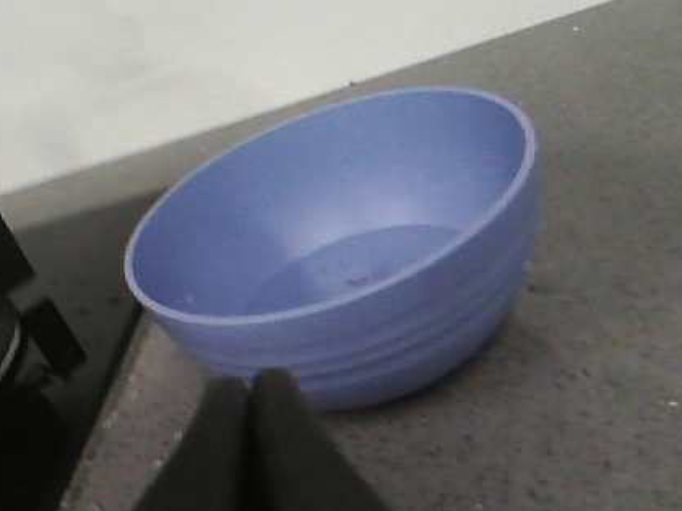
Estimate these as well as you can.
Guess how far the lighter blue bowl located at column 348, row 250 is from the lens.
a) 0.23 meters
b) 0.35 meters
b) 0.35 meters
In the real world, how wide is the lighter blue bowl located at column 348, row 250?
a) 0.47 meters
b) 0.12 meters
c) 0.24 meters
b) 0.12 meters
